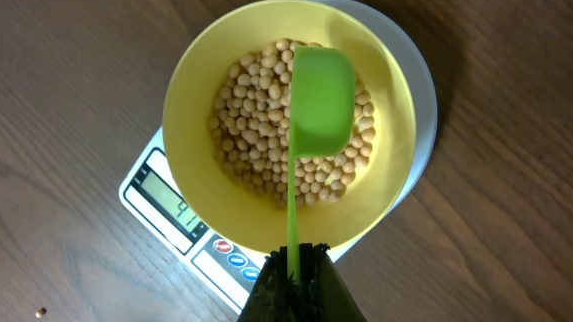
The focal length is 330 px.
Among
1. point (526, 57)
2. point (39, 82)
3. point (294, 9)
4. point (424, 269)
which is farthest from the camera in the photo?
point (39, 82)

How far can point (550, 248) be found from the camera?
21.3 centimetres

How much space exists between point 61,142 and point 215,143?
0.540 ft

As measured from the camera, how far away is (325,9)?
5.43 inches

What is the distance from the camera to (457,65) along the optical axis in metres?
0.207

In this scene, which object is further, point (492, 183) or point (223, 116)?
point (492, 183)

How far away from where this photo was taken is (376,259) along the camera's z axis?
236 millimetres

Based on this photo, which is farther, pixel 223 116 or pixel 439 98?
pixel 439 98

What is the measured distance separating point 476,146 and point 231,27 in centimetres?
17.1

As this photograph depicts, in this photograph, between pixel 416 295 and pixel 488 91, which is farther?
pixel 416 295

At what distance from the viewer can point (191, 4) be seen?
23.1cm

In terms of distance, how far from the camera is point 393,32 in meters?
0.177

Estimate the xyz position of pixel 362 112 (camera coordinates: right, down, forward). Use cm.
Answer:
(4.2, -2.7, 17.9)

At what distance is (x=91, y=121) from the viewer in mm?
260

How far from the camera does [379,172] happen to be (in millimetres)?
168

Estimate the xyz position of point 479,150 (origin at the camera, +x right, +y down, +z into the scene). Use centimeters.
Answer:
(12.7, -0.7, 21.2)

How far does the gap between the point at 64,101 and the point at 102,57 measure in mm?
51

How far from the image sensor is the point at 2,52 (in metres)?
0.265

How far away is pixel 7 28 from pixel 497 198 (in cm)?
39.2

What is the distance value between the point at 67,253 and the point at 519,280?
1.186ft

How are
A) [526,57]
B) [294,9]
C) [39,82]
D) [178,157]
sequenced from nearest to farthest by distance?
1. [294,9]
2. [178,157]
3. [526,57]
4. [39,82]

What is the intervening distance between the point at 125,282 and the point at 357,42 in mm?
269

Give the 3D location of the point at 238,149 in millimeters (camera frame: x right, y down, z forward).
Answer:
(-29, -7, 194)
